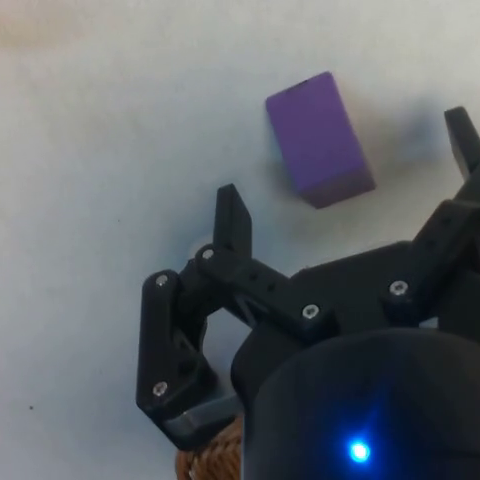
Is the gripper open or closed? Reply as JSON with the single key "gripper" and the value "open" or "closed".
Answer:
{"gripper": "open"}
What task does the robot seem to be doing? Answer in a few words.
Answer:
Reaching to pick up a block.
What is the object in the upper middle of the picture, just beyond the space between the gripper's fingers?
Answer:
It is a purple block.
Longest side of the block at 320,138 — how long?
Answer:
Roughly 2.1 inches
